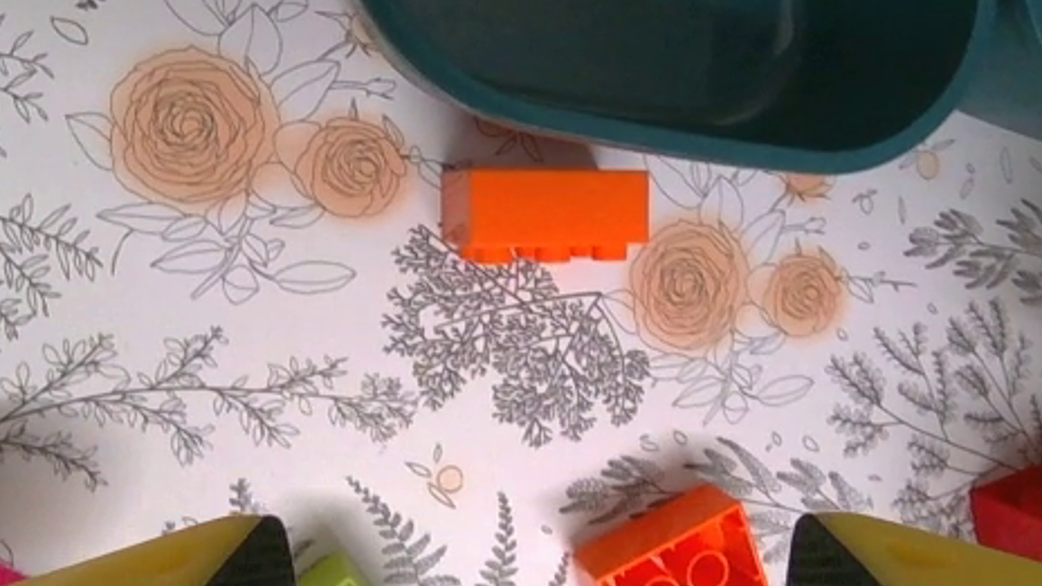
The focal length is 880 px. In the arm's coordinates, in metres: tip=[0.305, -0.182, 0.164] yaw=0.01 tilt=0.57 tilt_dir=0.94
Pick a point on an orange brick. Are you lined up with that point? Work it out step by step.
Orange brick: at (674, 578)
Going straight down, the gripper lands at: (340, 364)
Offset right in the image ≈ 0.089 m
Offset up in the image ≈ -0.065 m
Image right, in the arm's axes = (cos(yaw), sin(yaw)) = (cos(0.01), sin(0.01)) = (1.000, 0.010)
Image up, in the arm's axes = (-sin(yaw), cos(yaw)) = (-0.010, 1.000)
Move = offset right × image right + offset up × image up = 0.089 × (1.000, 0.010) + (-0.065) × (-0.010, 1.000) = (0.090, -0.064) m
Target = tip + move = (0.305, -0.182) + (0.090, -0.064) = (0.395, -0.246) m
Distance to move = √(0.090² + (-0.064)²) = 0.110 m
Lined up (within 0.02 m)? 0.110 ≥ 0.02, so no
